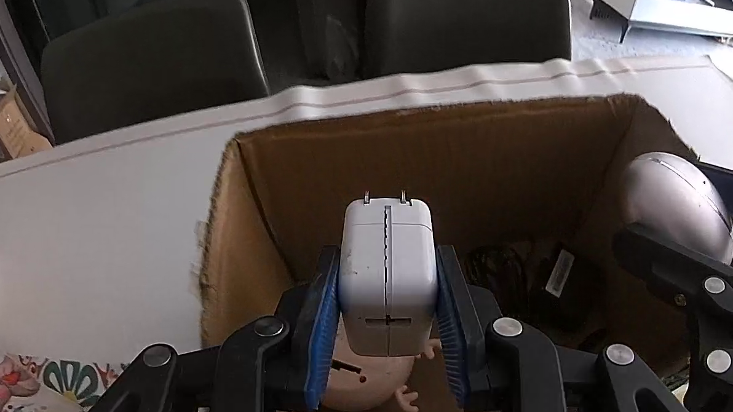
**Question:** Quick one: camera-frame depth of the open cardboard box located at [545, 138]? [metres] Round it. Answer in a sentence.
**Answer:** From where the picture was taken, the open cardboard box located at [545, 138] is about 0.20 metres away.

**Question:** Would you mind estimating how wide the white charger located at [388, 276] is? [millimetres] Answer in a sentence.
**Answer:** The white charger located at [388, 276] measures 28 millimetres across.

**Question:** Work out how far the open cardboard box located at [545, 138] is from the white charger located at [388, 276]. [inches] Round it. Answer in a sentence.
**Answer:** The estimated distance from the white charger located at [388, 276] to the open cardboard box located at [545, 138] is 5 inches.

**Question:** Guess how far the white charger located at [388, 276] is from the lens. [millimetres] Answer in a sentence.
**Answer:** Measured from the camera, the white charger located at [388, 276] is 104 millimetres away.

